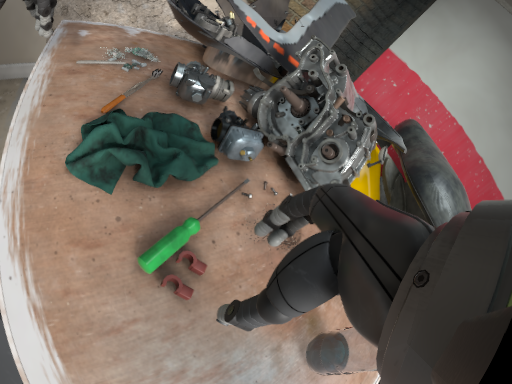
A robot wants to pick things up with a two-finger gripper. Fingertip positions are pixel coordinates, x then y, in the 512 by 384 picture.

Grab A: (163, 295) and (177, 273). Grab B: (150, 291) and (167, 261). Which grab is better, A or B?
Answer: A

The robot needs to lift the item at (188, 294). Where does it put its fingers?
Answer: [[167, 302], [184, 274]]

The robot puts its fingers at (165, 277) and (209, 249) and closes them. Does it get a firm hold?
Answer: No

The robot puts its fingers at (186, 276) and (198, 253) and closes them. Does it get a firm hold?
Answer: Yes

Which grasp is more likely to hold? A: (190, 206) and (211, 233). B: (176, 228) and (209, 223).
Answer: A

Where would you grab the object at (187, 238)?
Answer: [[197, 207], [212, 224]]

